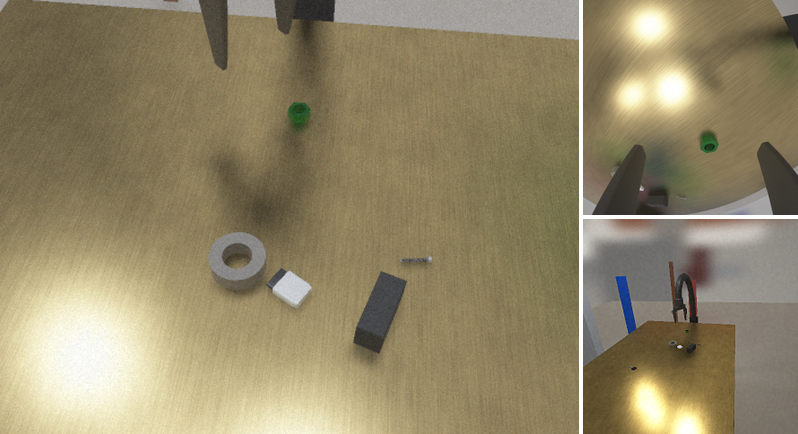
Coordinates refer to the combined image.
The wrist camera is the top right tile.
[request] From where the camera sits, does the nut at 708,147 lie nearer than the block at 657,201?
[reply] yep
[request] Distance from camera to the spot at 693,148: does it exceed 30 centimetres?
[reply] nope
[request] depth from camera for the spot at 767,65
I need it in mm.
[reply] It's 131 millimetres away.
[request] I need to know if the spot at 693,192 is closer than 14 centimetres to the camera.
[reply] nope
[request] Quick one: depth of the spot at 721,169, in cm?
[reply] Approximately 22.5 centimetres.
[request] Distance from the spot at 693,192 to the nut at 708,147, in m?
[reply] 0.206 metres
